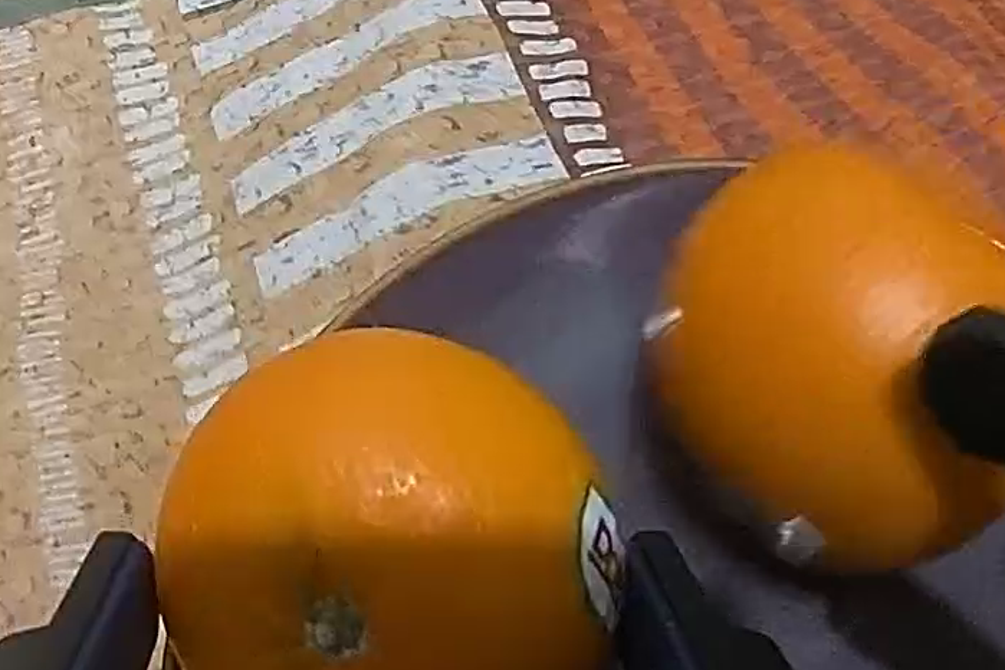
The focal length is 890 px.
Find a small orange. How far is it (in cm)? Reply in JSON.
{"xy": [388, 565], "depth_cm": 9.4}
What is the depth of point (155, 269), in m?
0.20
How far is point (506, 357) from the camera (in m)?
0.15
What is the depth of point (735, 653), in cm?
8.6
